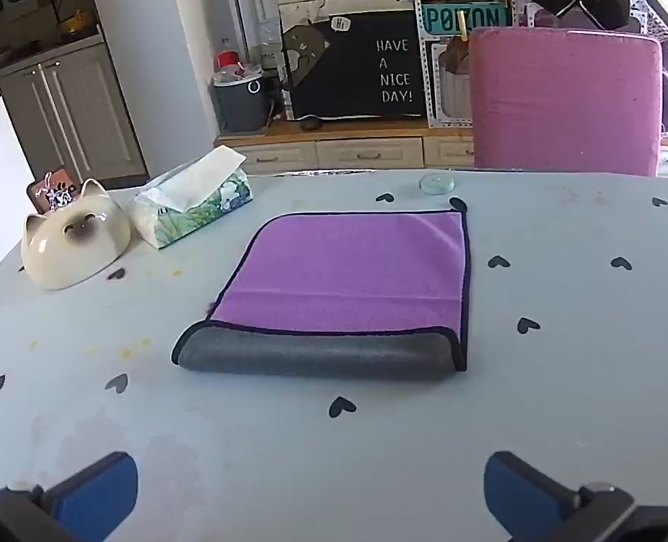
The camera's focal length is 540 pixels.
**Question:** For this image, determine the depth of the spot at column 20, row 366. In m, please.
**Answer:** Looks like 0.61 m.

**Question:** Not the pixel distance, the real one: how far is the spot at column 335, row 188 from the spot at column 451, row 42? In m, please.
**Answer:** Estimated: 1.50 m.

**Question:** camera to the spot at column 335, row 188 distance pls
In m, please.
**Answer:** Estimated at 0.85 m.

